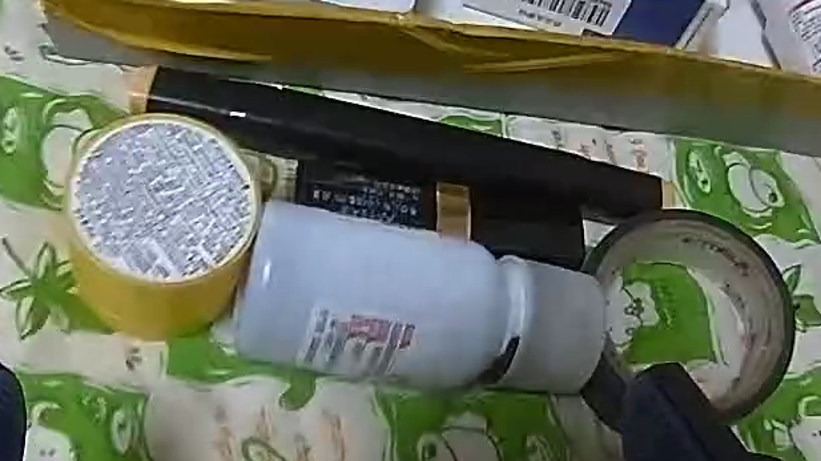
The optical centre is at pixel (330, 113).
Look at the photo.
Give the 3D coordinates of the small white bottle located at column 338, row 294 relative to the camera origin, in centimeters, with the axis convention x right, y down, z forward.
0.3, 3.0, 15.7
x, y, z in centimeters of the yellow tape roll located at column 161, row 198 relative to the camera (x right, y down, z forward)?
-3.2, 1.2, 16.1
